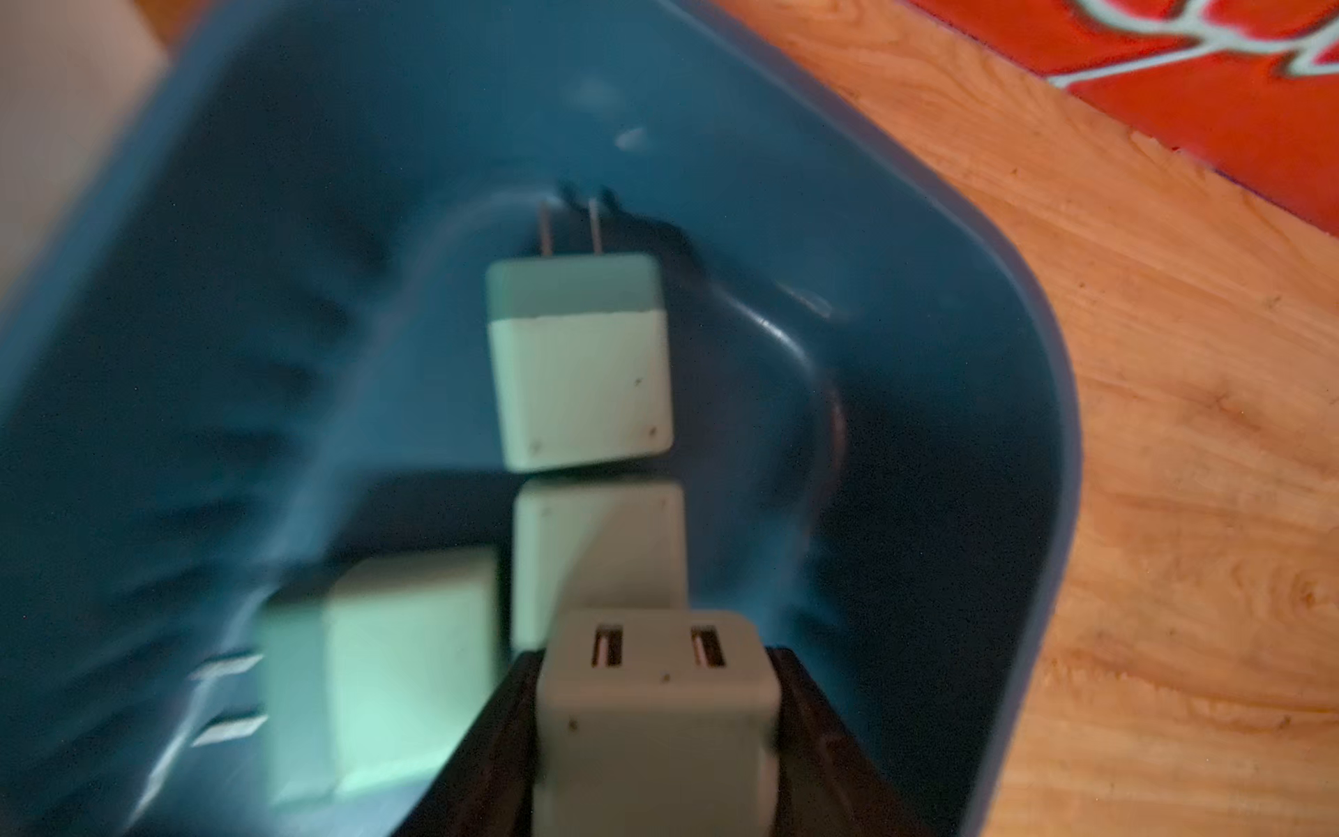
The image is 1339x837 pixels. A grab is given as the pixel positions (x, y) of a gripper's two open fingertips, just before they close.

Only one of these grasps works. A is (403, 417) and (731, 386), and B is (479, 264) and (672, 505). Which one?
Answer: A

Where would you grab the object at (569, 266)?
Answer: [[455, 391], [688, 363]]

